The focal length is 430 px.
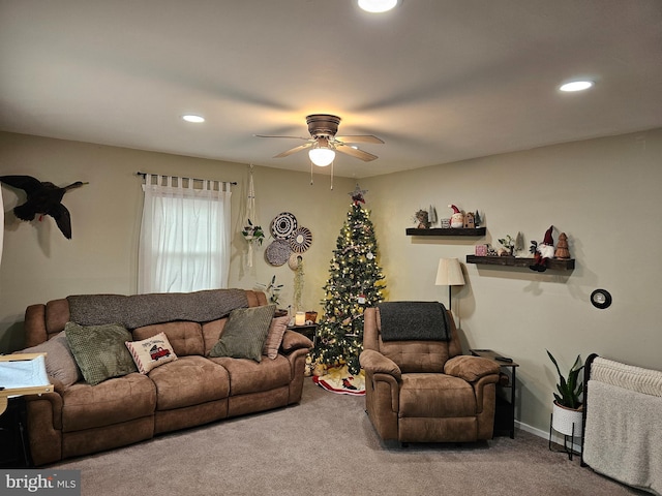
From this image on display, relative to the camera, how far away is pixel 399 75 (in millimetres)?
2326

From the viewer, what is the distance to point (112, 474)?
3.04m

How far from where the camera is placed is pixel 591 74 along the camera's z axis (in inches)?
88.3

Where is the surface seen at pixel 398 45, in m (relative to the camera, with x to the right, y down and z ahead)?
(0.31, -0.92, 1.97)

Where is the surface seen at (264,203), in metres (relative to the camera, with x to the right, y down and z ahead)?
(-0.84, -0.57, 5.48)

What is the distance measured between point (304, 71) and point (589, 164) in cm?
268

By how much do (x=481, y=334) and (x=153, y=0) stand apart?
13.4 ft

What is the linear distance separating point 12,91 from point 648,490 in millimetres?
4966

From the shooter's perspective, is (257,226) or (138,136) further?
(257,226)

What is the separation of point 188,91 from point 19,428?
262 centimetres

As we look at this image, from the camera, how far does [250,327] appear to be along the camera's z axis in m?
4.44

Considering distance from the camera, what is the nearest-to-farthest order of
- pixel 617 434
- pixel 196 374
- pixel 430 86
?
pixel 430 86, pixel 617 434, pixel 196 374

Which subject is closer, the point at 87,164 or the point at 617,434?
the point at 617,434

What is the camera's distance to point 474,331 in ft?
15.1

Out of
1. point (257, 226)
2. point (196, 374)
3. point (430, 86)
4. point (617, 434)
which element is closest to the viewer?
point (430, 86)

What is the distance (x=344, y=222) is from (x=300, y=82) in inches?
137

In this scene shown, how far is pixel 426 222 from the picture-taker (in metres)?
5.11

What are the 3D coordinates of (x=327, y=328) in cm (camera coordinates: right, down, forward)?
(-4, 98, 528)

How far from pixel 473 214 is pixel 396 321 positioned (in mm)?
1396

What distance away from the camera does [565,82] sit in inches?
92.6

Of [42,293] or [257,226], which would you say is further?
[257,226]

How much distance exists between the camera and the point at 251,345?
14.1ft

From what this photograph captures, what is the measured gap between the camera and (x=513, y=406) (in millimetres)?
3838
